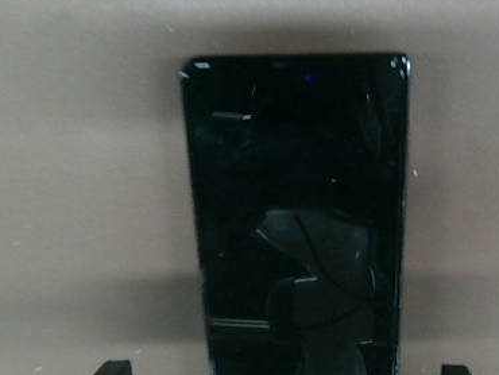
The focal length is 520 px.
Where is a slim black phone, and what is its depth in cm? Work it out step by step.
Location: (297, 138)
Endpoints: (199, 256), (401, 254)
Apparent size = √((401 − 199)² + (256 − 254)²) = 202 px
Physical size ≈ 6.8 cm
Depth = focal length × physical size / apparent size = 520 × 6.8 / 202 = 17.5 cm
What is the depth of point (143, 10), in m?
0.161
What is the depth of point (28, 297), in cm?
19.5
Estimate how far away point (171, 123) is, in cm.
17.4
